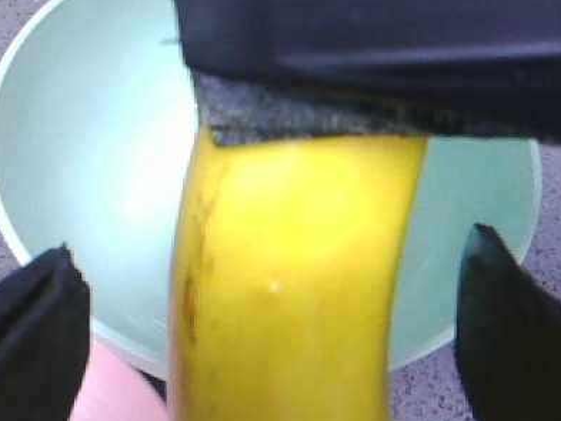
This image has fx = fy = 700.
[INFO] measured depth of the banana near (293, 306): 0.099 meters
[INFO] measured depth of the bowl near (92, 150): 0.302 meters
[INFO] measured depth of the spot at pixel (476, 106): 0.070 meters
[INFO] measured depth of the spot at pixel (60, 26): 0.269 meters
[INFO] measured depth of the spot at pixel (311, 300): 0.099 meters
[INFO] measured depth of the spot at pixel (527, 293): 0.100 meters
